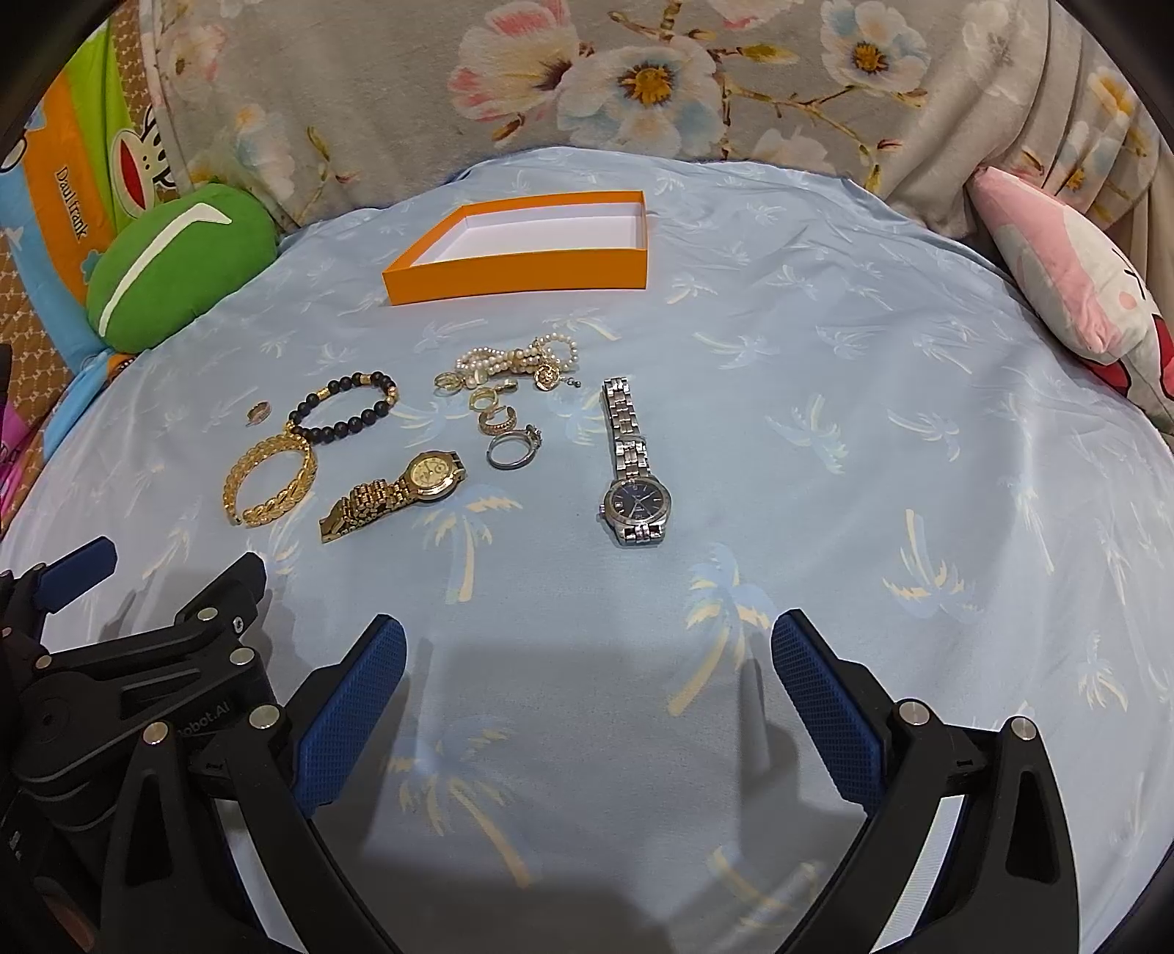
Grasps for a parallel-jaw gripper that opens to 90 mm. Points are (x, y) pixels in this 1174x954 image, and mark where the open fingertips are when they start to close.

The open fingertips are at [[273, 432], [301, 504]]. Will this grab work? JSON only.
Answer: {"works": true}

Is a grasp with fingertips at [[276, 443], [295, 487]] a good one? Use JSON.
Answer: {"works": false, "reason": "finger_hits_object"}

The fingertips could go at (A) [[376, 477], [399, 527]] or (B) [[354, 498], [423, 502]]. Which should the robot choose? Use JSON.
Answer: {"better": "A", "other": "slips"}

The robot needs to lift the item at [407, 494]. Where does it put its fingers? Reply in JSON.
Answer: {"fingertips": [[372, 465], [406, 542]]}

